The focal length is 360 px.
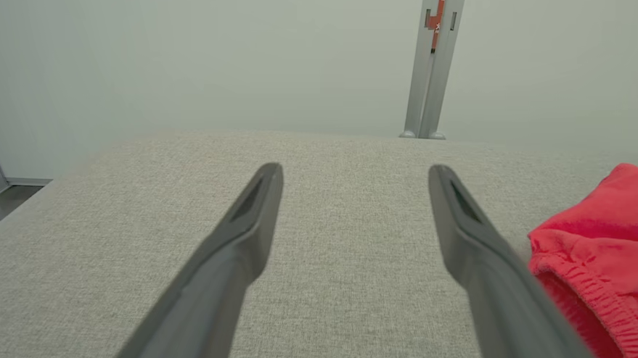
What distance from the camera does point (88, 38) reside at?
722 millimetres

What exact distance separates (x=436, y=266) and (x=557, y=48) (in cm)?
65.7

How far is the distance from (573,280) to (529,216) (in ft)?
0.46

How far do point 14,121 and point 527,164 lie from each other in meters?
1.05

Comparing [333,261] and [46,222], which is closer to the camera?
[333,261]

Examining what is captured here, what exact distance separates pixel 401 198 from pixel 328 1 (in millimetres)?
483

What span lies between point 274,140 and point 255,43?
0.35 metres

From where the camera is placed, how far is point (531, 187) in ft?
1.17

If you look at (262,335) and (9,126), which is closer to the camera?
(262,335)

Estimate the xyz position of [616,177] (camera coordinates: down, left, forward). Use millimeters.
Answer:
(-1, -247, 272)

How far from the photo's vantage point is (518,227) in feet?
0.99

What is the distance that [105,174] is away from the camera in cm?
39.6

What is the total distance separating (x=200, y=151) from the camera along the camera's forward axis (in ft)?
1.41

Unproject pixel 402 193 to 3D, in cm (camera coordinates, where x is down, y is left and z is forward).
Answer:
(1.4, -8.3, 34.5)

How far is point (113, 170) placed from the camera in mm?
400

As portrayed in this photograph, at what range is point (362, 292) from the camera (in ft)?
0.82

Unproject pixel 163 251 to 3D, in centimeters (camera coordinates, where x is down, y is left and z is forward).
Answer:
(5.6, 12.0, 28.7)

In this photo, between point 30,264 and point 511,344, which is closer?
point 511,344

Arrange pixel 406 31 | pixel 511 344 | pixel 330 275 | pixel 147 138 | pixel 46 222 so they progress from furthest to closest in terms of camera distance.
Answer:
pixel 406 31 → pixel 147 138 → pixel 46 222 → pixel 330 275 → pixel 511 344

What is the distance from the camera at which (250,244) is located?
3.21 inches

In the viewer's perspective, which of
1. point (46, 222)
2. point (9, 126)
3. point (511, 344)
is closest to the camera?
point (511, 344)

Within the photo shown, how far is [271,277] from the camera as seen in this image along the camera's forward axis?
0.26 metres

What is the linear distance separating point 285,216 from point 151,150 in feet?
0.72
